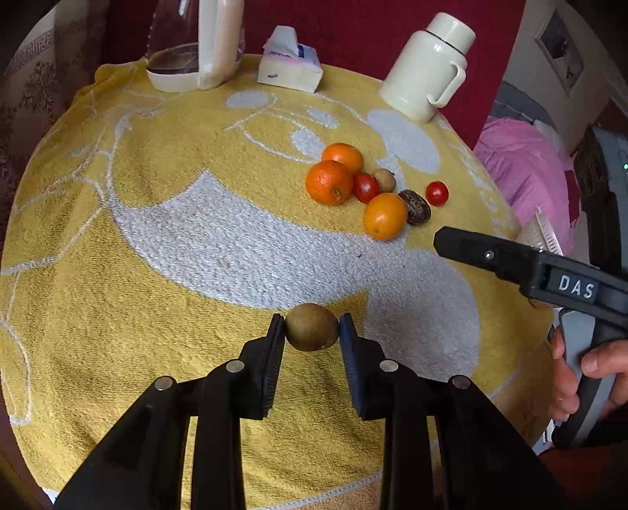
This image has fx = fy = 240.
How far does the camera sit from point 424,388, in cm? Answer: ~6.7 cm
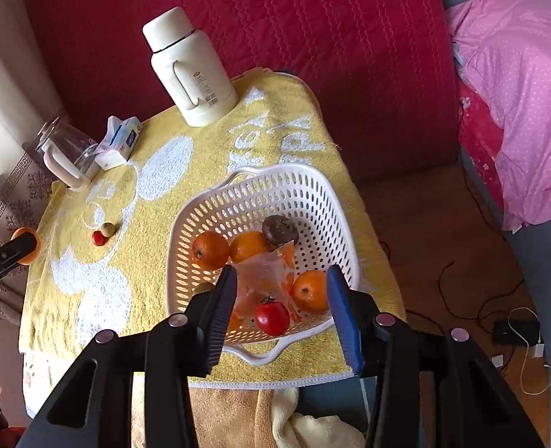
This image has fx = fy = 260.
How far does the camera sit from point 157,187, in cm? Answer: ~42.3 cm
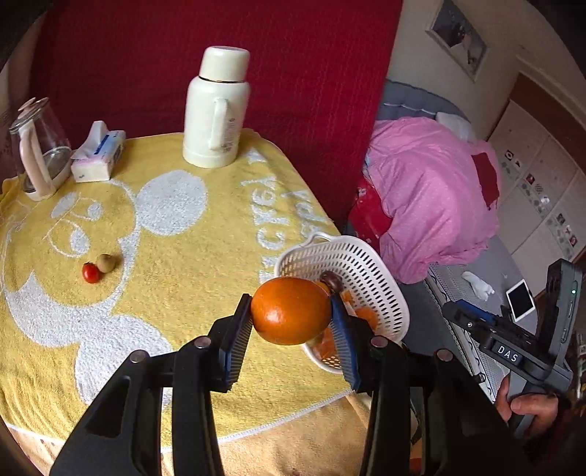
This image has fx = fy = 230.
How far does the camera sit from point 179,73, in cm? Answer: ~60.0 cm
